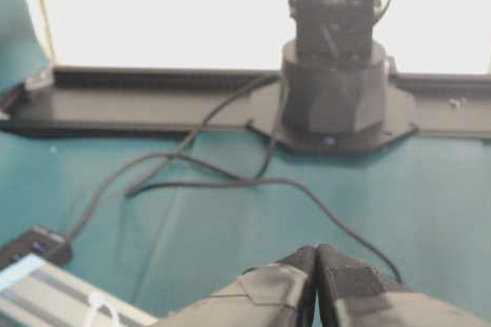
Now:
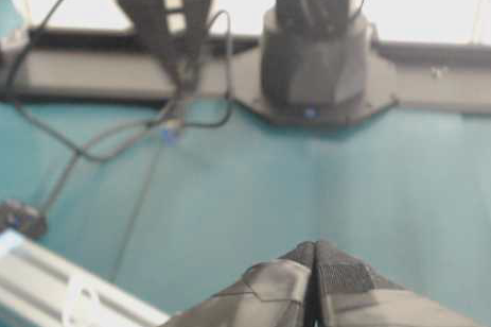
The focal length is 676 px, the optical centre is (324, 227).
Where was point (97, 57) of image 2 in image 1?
[121, 94]
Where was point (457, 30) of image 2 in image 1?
[474, 69]
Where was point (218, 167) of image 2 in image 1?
[240, 194]
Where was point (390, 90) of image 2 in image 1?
[410, 119]
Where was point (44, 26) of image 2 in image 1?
[67, 65]
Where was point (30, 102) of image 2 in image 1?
[56, 136]
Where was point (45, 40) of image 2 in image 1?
[67, 79]
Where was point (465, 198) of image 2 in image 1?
[487, 220]
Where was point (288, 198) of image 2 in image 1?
[310, 222]
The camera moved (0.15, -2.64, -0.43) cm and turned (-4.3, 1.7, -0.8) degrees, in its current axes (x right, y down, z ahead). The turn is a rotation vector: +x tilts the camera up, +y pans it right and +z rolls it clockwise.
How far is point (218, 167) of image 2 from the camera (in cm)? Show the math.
In image 1: (240, 194)
Lens distortion: small
Without the rotation = (240, 194) rotated by (4.3, -1.7, 0.8) degrees = (220, 141)
Parallax in y = 141 − 167 = -26 px
Pixels from centre = 141 − 227 = -86 px
Depth = (focal length × move down − pixels from centre × move ahead) / parallax = (676 × (-2.64) − (-86) × (-0.43)) / (-26) = (-1784.64 − 36.98) / (-26) = -1821.62 / (-26) = 70.1 cm
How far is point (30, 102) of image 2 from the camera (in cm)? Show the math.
In image 1: (56, 136)
Lens distortion: small
Without the rotation = (56, 136) rotated by (4.3, -1.7, 0.8) degrees = (30, 78)
Parallax in y = 78 − 102 = -24 px
Pixels from centre = 78 − 227 = -149 px
Depth = (focal length × move down − pixels from centre × move ahead) / parallax = (676 × (-2.64) − (-149) × (-0.43)) / (-24) = (-1784.64 − 64.07) / (-24) = -1848.71 / (-24) = 77.0 cm
